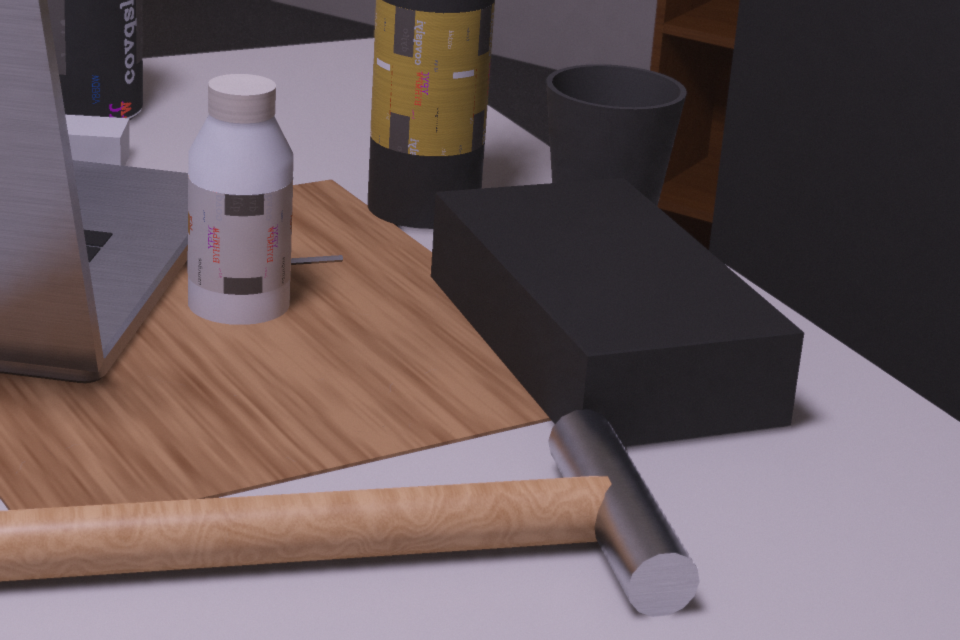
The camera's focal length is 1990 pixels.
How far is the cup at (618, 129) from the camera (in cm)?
101.1
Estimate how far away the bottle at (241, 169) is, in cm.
89.9
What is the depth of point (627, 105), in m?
1.046
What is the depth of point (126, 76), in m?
1.131
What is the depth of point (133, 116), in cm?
114.7
